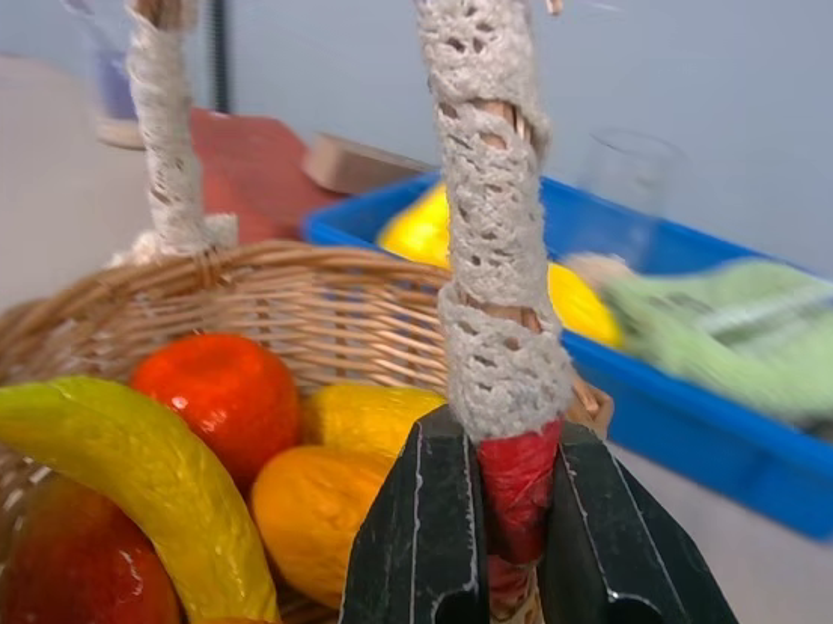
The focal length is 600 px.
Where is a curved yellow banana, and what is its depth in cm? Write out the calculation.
Location: (100, 433)
Edge pixels: (27, 384), (275, 595)
Size in the image = √((275 − 27)² + (595 − 384)²) = 326 px
True size ≈ 8.7 cm
Distance = focal length × true size / size in the image = 600 × 8.7 / 326 = 16.0 cm
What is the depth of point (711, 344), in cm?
30.4
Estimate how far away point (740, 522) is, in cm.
30.5
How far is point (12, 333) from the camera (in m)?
0.185
